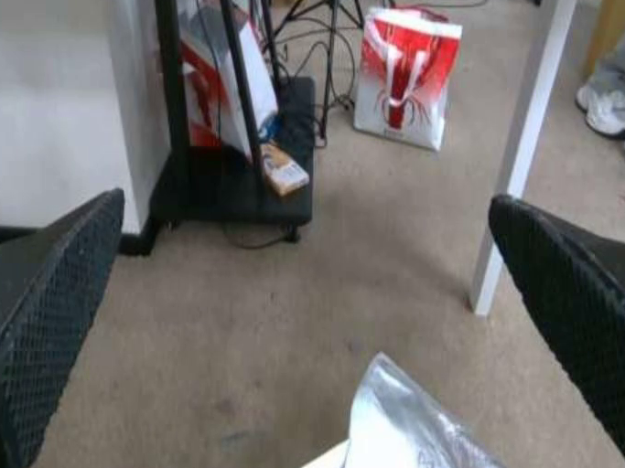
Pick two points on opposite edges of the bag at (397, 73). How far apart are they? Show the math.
Physical size ≈ 26.2 cm
Opposite edges: (360, 67), (447, 83)
Apparent size = √((447 - 360)² + (83 - 67)²) = 88 px
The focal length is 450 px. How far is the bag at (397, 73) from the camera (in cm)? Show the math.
Distance = focal length · physical size / apparent size = 450 · 26.2 / 88 = 134.0 cm
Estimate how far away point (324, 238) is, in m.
1.15
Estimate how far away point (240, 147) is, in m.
1.23
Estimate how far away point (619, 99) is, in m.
1.46
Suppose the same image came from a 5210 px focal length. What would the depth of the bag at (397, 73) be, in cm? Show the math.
Distance = focal length · physical size / apparent size = 5210 · 26.2 / 88 = 1551.2 cm
